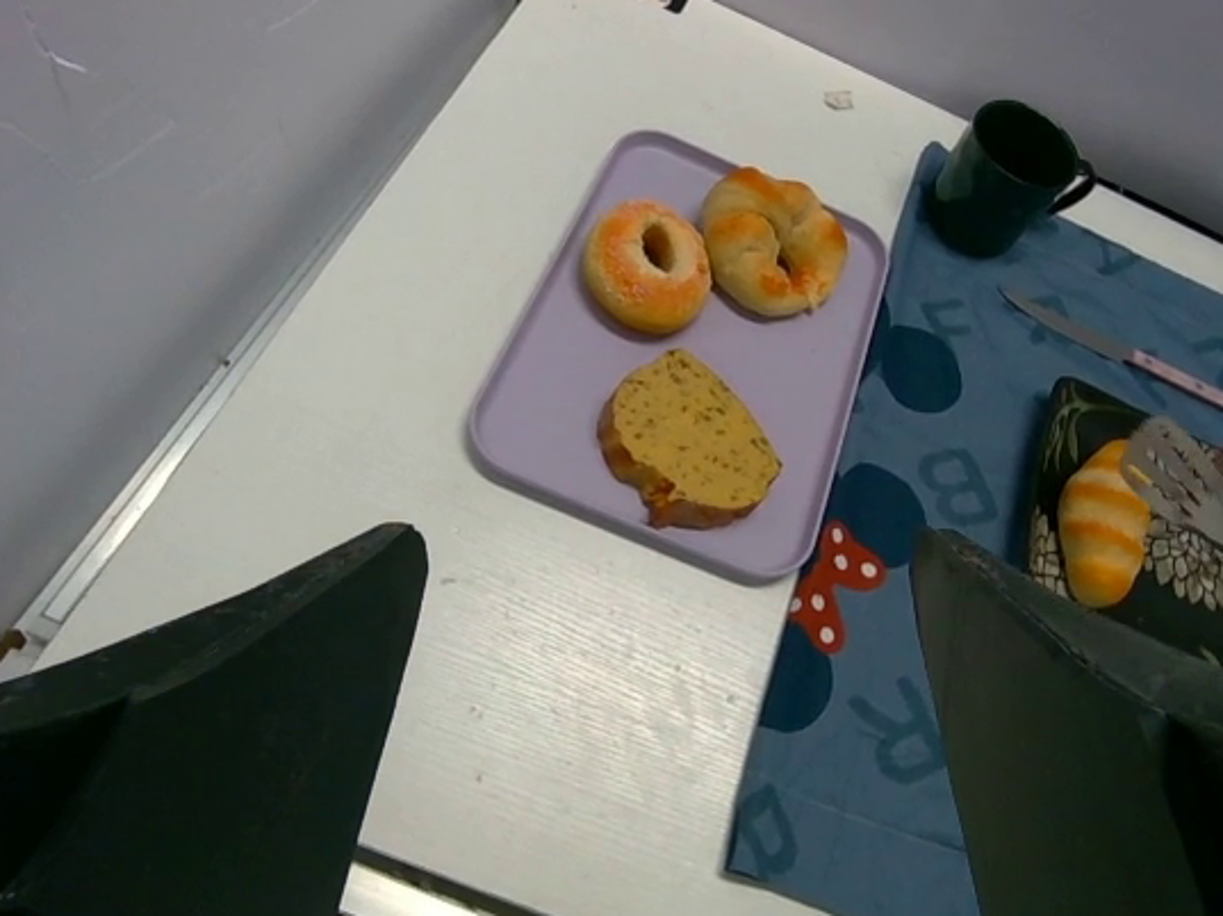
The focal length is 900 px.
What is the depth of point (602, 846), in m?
0.447
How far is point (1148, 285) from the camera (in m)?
0.752
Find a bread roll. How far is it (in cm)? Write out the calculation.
Position in the image: (1103, 522)
Edges: (1091, 456), (1118, 601)
Size in the image = √((1118 − 1091)² + (601 − 456)²) = 147 px
Real size ≈ 10.0 cm
Distance from the camera = focal length × real size ÷ size in the image = 900 × 10.0 ÷ 147 = 61.2 cm
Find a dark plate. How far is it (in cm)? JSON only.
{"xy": [1180, 598], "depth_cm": 60.2}
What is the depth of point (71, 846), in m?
0.070
